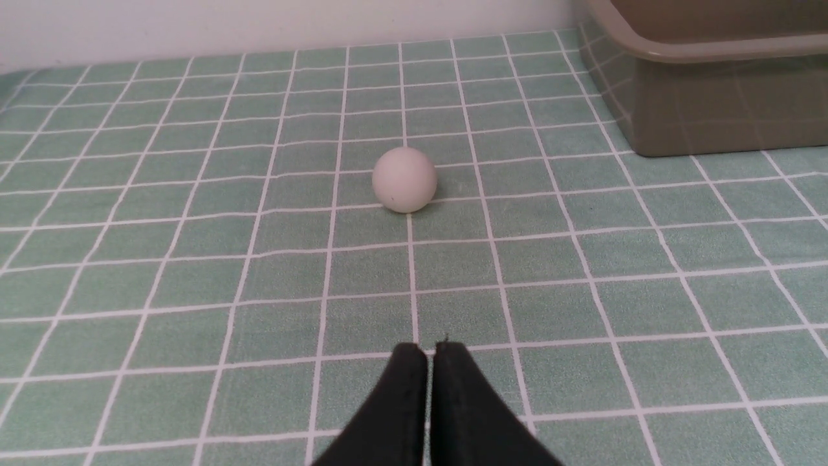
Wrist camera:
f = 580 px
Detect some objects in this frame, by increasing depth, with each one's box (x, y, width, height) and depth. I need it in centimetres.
brown plastic bin: [575, 0, 253, 156], 34.7 cm
white ball: [372, 146, 65, 68], 34.8 cm

